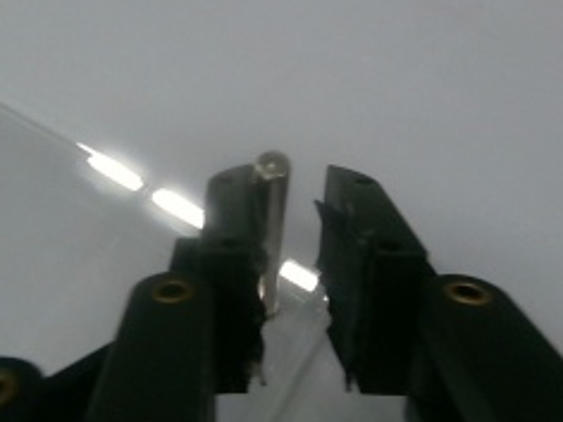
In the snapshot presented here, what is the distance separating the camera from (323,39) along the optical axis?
8.09 inches

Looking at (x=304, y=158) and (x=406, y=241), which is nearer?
(x=406, y=241)

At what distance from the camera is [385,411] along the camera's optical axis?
0.135 m

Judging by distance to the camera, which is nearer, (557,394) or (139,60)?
(557,394)

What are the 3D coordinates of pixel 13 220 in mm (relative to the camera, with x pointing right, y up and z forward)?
(-86, -3, 160)

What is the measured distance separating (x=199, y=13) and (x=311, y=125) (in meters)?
0.076

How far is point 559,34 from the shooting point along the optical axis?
20.9 cm

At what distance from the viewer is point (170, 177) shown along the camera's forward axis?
0.557ft

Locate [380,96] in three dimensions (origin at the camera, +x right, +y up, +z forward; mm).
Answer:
(36, 42, 190)

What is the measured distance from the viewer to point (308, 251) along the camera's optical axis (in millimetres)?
157

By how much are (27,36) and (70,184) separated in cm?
8.2

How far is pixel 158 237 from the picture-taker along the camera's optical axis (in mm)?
158

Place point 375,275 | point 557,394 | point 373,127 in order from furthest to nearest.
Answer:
point 373,127 → point 375,275 → point 557,394

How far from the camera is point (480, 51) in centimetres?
20.3

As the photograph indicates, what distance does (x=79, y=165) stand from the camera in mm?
171

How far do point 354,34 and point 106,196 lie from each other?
116 millimetres

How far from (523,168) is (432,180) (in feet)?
0.099

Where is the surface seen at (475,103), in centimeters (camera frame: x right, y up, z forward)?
(6.9, 3.8, 18.9)

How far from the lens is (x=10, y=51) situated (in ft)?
0.656

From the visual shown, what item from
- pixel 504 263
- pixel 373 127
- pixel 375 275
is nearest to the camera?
pixel 375 275

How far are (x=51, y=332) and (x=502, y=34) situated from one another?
0.195 meters

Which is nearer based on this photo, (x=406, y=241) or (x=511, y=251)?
(x=406, y=241)

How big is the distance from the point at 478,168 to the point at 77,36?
16.2 cm
